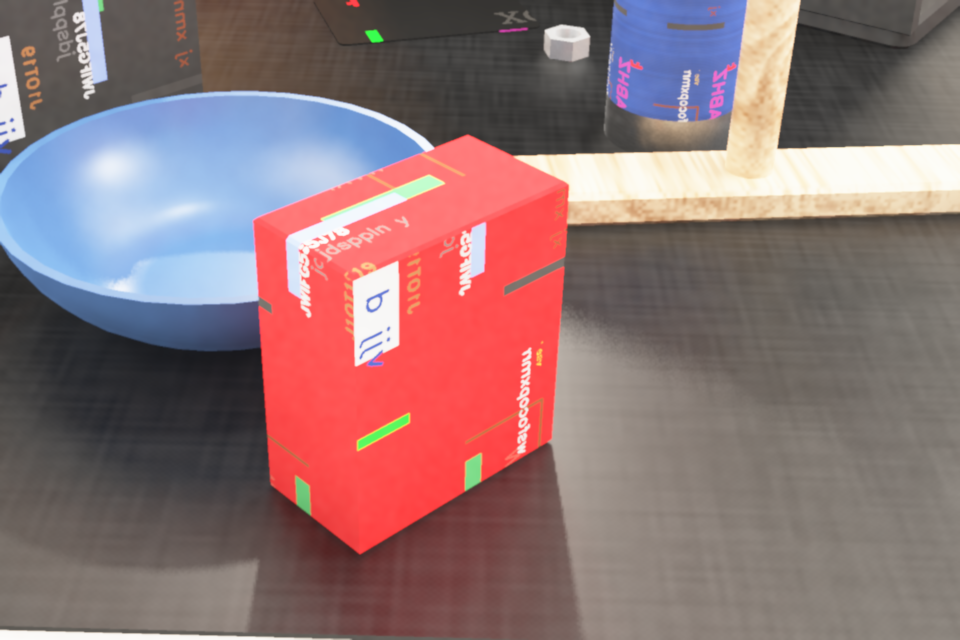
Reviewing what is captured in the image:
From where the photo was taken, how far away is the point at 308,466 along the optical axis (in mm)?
315

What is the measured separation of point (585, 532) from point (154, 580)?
0.097 meters

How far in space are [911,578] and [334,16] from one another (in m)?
0.367

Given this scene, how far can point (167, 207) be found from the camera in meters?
0.429

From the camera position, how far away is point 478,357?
0.314 m

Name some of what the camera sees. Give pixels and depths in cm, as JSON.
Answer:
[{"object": "bowl", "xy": [179, 205], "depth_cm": 43.1}]

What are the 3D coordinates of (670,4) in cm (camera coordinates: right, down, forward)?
(6.2, -10.2, 45.5)

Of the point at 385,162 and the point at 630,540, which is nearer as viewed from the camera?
the point at 630,540

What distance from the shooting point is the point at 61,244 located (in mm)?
398

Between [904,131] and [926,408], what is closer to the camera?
[926,408]

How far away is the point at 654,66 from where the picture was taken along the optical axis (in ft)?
1.536

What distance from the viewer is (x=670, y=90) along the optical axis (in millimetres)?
471

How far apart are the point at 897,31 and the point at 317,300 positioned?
367 millimetres

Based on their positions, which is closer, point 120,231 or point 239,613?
point 239,613

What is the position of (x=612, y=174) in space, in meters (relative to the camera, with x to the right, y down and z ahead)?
(0.042, -0.046, 0.448)

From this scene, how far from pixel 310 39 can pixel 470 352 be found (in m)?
0.292

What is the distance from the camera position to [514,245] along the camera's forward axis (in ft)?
1.005

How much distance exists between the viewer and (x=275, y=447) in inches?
12.74
